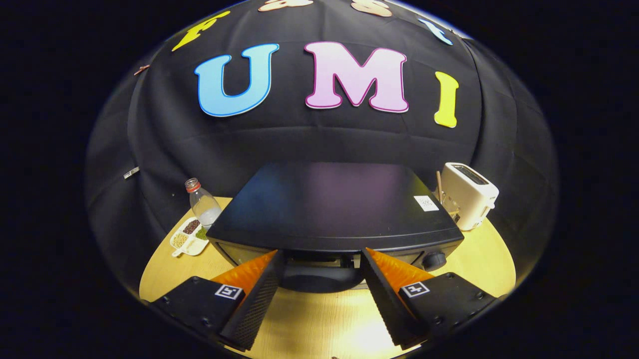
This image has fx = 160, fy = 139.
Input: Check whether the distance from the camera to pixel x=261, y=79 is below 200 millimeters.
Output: Nope
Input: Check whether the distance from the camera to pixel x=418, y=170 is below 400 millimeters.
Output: Nope
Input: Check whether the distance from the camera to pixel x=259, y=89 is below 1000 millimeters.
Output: Yep
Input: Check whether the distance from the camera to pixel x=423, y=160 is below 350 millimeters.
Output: Nope
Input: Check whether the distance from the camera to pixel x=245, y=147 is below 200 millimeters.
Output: Nope
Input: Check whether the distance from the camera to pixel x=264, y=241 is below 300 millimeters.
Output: Yep
